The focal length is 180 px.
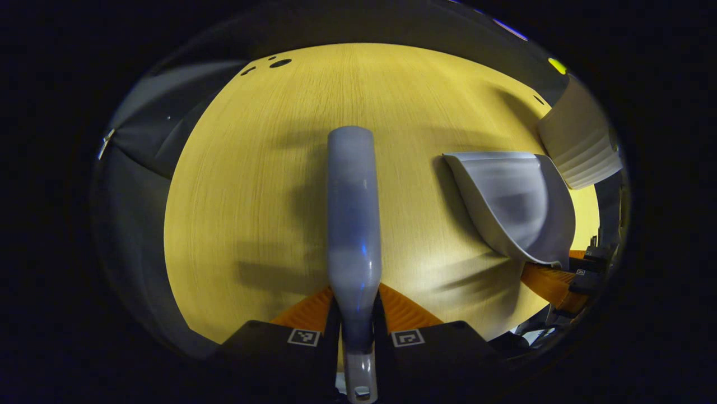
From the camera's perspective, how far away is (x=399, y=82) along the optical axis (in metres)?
0.21

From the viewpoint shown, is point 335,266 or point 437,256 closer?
point 335,266

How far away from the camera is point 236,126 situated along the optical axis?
19.4 centimetres

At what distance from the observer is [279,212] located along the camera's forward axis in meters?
0.17

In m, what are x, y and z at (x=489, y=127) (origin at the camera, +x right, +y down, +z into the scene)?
(0.203, -0.136, 0.197)

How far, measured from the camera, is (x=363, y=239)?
109 mm

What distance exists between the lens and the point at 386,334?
0.218ft

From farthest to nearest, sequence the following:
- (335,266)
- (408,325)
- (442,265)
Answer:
1. (442,265)
2. (335,266)
3. (408,325)

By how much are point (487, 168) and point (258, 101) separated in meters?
0.34

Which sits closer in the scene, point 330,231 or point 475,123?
point 330,231

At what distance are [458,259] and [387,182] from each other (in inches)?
4.70

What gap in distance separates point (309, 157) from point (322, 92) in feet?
0.42

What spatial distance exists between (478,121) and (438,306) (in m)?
0.29

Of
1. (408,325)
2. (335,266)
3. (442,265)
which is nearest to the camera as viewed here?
(408,325)

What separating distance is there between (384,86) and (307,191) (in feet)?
0.67

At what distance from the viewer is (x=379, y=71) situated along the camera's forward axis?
0.22 meters

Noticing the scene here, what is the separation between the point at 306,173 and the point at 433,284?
0.18 m

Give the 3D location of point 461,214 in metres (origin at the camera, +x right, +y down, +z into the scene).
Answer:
(0.110, 0.011, 0.169)

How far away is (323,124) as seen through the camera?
0.620 ft

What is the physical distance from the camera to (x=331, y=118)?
191 millimetres

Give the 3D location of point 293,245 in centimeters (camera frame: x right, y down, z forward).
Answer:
(-6.1, 4.3, 15.8)

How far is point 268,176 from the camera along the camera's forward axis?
0.17 metres

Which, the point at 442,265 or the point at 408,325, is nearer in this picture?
the point at 408,325
